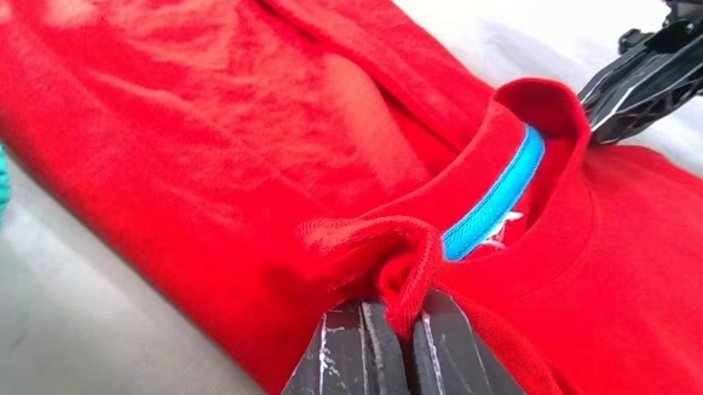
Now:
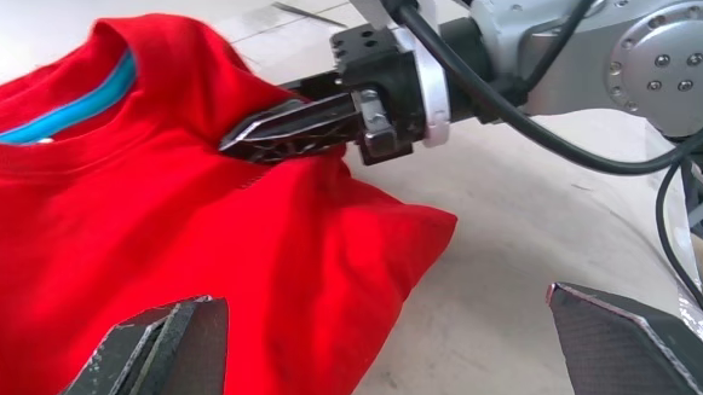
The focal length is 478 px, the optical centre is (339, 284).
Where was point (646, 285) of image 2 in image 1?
out of view
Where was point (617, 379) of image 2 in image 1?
on the gripper
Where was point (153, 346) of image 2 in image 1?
on the gripper
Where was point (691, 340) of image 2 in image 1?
on the gripper
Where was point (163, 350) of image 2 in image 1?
on the gripper
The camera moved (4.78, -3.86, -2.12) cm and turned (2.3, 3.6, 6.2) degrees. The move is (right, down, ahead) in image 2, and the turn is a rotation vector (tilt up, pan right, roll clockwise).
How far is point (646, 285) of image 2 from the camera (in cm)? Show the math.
In image 1: out of view, so can't triangulate
Depth by eye ≈ 29.0 cm
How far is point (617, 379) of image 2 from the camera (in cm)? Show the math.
In image 1: it moves with the camera, so can't triangulate
Depth by eye ≈ 7.5 cm
